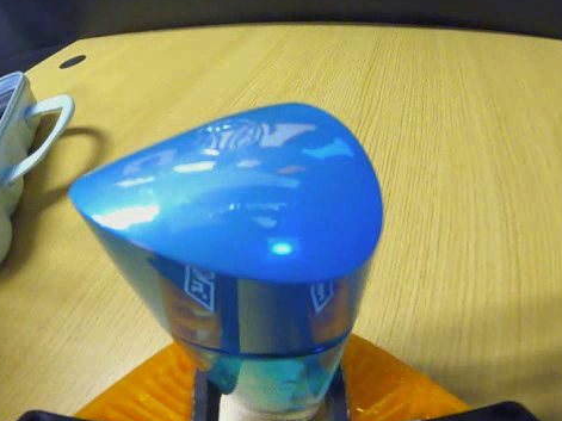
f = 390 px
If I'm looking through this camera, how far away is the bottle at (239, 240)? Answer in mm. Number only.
55
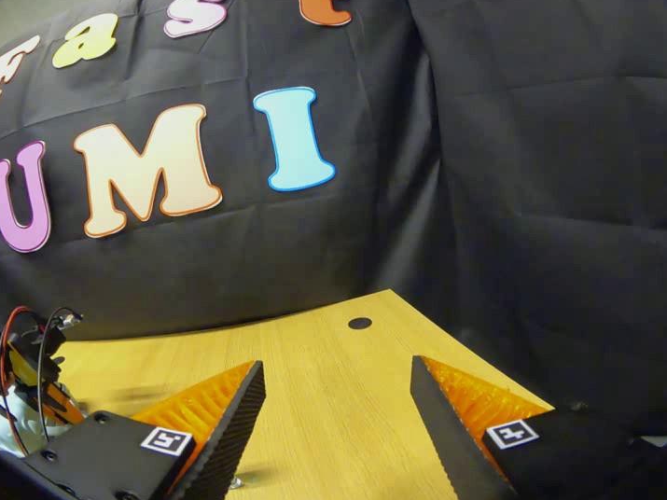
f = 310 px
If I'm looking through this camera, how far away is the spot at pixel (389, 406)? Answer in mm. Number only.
385
